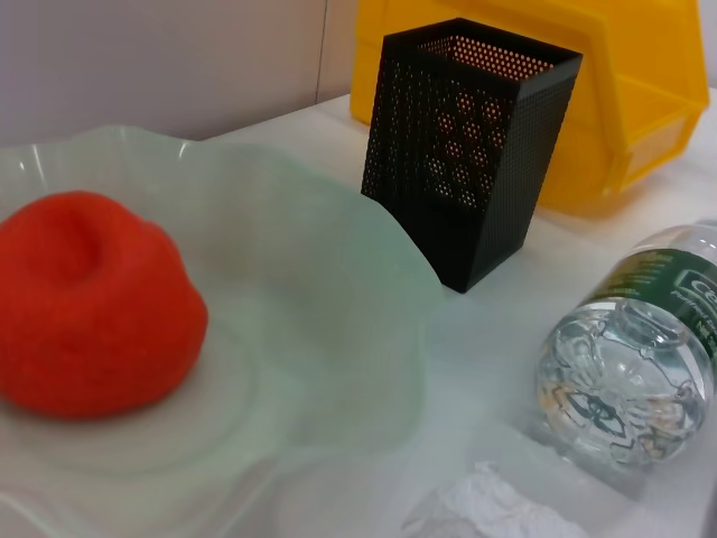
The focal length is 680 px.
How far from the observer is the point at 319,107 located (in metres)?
0.527

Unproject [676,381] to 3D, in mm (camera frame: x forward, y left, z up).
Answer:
(235, -111, -37)

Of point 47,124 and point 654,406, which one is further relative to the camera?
point 47,124

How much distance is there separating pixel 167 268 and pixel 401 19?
276 mm

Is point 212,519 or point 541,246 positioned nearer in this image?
point 212,519

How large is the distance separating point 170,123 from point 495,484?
31.1 centimetres

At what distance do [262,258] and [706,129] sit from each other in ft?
1.511

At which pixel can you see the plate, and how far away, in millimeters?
(336, 291), 289 millimeters

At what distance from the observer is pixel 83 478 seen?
22.8 cm

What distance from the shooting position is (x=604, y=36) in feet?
1.169

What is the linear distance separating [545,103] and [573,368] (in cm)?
12.7

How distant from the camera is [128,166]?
31.5cm

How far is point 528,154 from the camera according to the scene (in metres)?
0.324

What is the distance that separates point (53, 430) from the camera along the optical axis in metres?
0.242

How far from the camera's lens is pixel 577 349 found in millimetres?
248

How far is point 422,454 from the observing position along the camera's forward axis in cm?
25.4

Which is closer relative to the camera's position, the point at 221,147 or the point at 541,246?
the point at 221,147

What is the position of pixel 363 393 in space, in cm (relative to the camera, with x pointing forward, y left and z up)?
(26.1, -0.5, -4.7)
